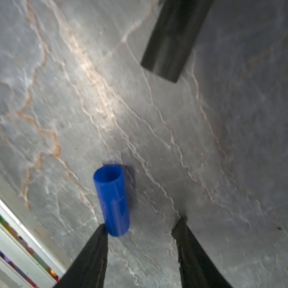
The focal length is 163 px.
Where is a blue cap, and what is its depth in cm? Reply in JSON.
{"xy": [111, 199], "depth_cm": 7.7}
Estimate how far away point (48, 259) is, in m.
0.13
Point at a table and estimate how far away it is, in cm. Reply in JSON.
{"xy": [259, 151], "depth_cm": 7.1}
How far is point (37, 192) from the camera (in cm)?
9.5
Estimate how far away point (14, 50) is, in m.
0.06
